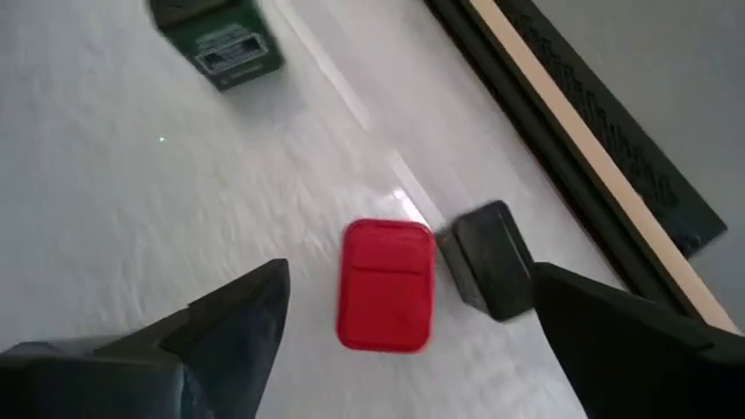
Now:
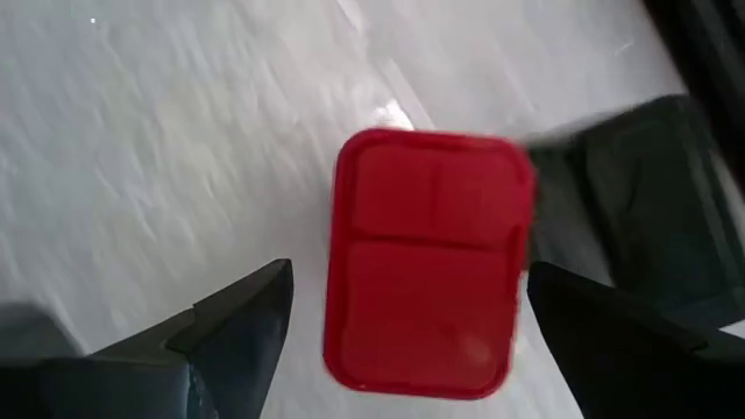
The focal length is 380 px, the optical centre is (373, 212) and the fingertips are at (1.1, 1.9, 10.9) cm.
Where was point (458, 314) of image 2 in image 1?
[403, 307]
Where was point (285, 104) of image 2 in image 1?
[313, 204]
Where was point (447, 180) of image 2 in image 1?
[395, 242]
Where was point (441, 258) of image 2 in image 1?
[394, 279]
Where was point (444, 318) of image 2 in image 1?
[396, 309]
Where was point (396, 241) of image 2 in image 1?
[372, 271]
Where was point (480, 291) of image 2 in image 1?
[413, 294]
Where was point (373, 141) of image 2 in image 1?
[360, 226]
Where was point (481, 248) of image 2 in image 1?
[413, 273]
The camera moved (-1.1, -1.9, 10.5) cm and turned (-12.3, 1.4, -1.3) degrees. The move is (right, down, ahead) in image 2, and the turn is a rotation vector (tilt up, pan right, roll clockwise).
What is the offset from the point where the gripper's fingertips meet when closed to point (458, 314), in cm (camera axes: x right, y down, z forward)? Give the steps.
Match in image 1: (403, 307)
Lens distortion: small
With the camera's turn undone = (403, 307) rotated by (12.3, -1.4, 1.3) degrees = (392, 224)
Shift in y = 224 - 314 = -90 px
Pixels from centre = 224 - 212 = 12 px
Depth = (focal length * move down - pixels from centre * move ahead) / shift = (380 * (-1.9) - 12 * 10.5) / (-90) = (-722 - 126) / (-90) = -848 / (-90) = 9.4 cm
Right of the camera = (x - centre x) * depth / focal length = (458 - 373) * 9.4 / 380 = 2.1 cm
Down from the camera = (y - centre y) * depth / focal length = (314 - 212) * 9.4 / 380 = 2.5 cm
From the fingertips = (right, down, depth) - fingertips = (2.1, 2.5, 9.4) - (1.1, 1.9, 10.9) = (1.0, 0.6, -1.5) cm
Would the fingertips close on that exact spot? yes
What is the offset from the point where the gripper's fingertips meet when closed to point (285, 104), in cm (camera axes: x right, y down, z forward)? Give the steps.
Match in image 1: (313, 204)
Lens distortion: small
With the camera's turn undone = (313, 204) rotated by (12.3, -1.4, 1.3) degrees = (303, 119)
Shift in x = 303 - 285 = 18 px
Pixels from centre = 303 - 373 = -70 px
Depth = (focal length * move right - pixels from centre * move ahead) / shift = (380 * (-1.1) - (-70) * 10.5) / 18 = (-418 - (-735)) / 18 = 317 / 18 = 17.6 cm
Right of the camera = (x - centre x) * depth / focal length = (285 - 373) * 17.6 / 380 = -4.1 cm
Down from the camera = (y - centre y) * depth / focal length = (104 - 212) * 17.6 / 380 = -5.0 cm
From the fingertips = (right, down, depth) - fingertips = (-4.1, -5.0, 17.6) - (1.1, 1.9, 10.9) = (-5.2, -6.9, 6.7) cm
Would the fingertips close on that exact spot? no
